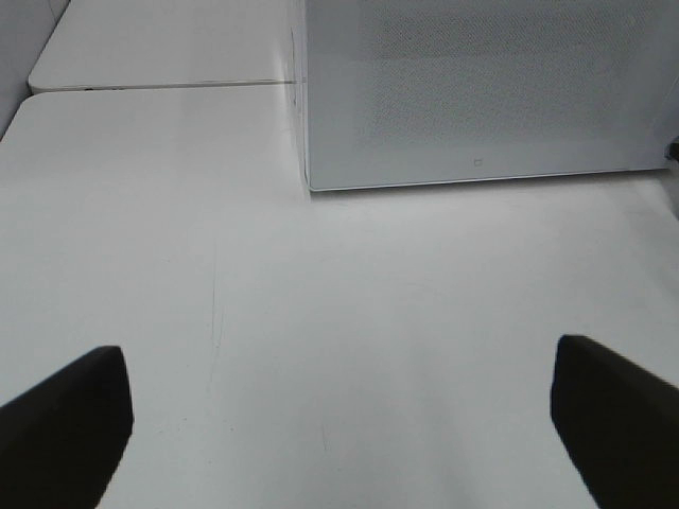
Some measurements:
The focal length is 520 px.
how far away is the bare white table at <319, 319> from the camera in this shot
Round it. Approximately 42cm.
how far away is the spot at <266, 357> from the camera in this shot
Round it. Approximately 40cm.
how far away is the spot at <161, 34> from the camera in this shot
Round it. Approximately 75cm.
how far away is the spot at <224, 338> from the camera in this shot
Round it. Approximately 41cm.
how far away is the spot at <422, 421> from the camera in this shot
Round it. Approximately 37cm.
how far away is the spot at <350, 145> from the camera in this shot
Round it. Approximately 46cm.
